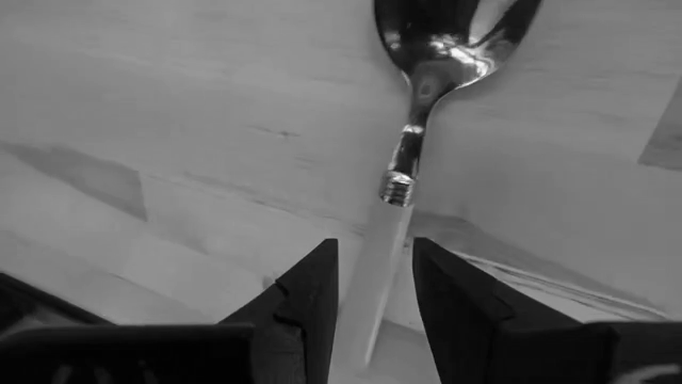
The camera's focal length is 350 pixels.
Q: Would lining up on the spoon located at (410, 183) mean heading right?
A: Yep.
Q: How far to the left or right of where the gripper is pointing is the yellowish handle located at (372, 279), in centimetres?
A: Left 0.1cm.
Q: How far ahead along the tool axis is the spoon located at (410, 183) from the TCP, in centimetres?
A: Approximately 1.5cm.
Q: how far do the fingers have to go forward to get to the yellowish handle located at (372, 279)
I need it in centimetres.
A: Approximately 2.0cm.
